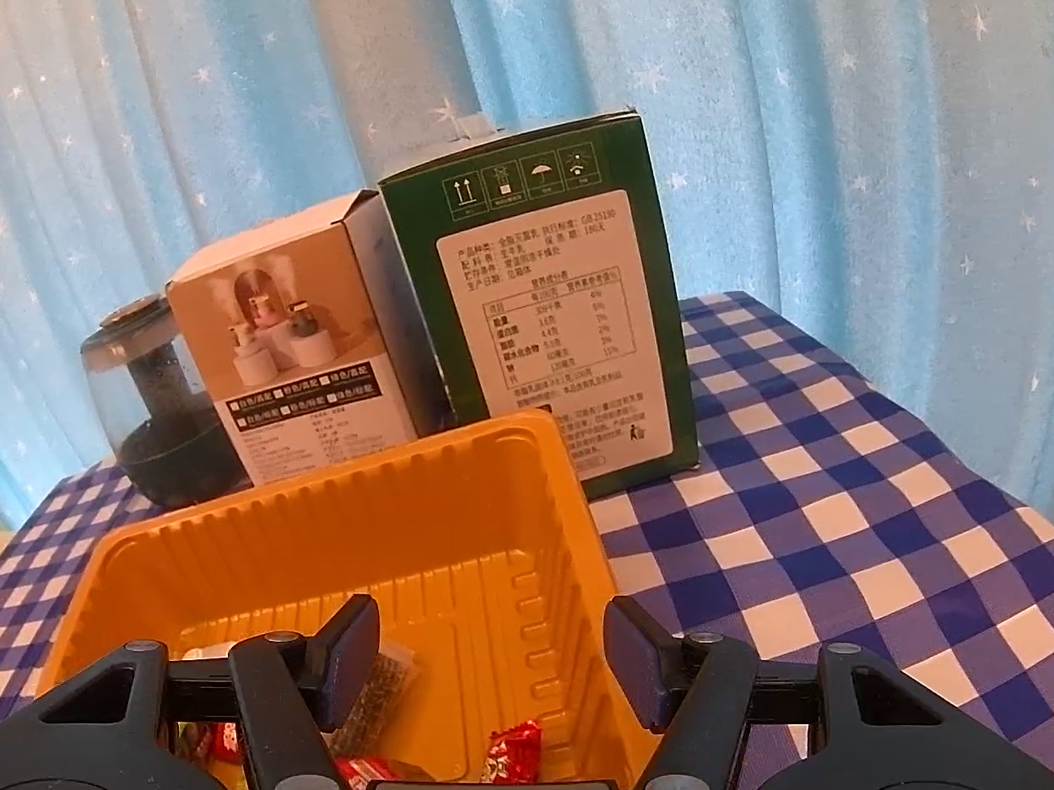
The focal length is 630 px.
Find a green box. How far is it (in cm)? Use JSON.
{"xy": [532, 241], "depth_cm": 28.4}
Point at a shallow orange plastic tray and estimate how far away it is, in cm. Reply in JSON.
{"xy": [472, 538], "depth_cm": 32.8}
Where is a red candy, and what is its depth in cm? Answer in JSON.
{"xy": [514, 751], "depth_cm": 22.1}
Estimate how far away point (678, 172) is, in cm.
52.6
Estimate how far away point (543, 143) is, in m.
0.261
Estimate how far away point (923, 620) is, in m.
0.226
